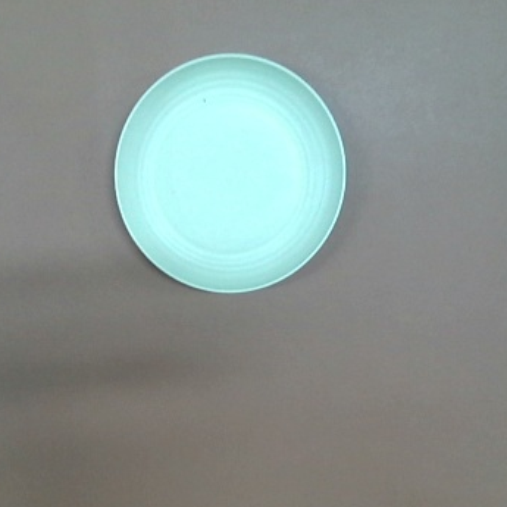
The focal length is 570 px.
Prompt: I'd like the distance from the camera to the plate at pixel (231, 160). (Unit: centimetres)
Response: 56.2

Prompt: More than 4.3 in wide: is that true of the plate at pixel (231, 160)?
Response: yes

